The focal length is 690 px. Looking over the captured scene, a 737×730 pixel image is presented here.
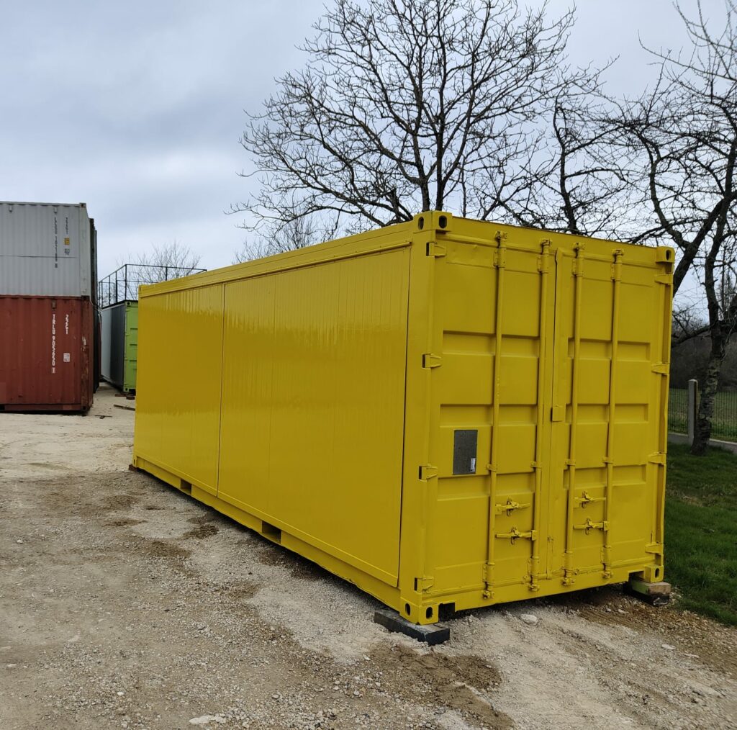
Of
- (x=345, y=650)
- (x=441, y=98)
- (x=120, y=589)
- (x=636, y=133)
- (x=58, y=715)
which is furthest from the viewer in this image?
(x=441, y=98)

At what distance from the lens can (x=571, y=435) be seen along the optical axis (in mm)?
4785

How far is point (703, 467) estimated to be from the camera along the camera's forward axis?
38.3 ft

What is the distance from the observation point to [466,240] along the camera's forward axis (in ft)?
14.3

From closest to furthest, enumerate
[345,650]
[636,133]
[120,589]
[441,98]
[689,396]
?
[345,650] < [120,589] < [636,133] < [441,98] < [689,396]

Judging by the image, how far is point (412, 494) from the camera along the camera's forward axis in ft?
14.2

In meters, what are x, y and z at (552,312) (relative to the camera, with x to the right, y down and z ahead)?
(1.24, -0.35, 4.70)

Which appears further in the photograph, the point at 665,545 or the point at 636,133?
the point at 636,133

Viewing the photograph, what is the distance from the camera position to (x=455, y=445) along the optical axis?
4.38 metres

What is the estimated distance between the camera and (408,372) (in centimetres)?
439

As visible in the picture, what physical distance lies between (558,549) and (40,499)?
5.88 metres

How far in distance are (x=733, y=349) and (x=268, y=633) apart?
14.4 m

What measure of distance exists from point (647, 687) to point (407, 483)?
173cm

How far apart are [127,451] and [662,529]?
901cm

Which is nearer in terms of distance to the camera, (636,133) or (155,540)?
(155,540)

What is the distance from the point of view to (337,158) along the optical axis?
41.0 feet

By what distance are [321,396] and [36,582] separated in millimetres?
2517

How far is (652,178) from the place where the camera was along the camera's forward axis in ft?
32.7

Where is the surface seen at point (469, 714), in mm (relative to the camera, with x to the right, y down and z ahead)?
(497, 1716, 3412)

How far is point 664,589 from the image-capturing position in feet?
16.9

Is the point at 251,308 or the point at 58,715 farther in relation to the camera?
the point at 251,308

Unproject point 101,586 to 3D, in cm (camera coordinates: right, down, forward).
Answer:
(-196, 163, 511)

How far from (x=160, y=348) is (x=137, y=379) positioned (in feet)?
4.20
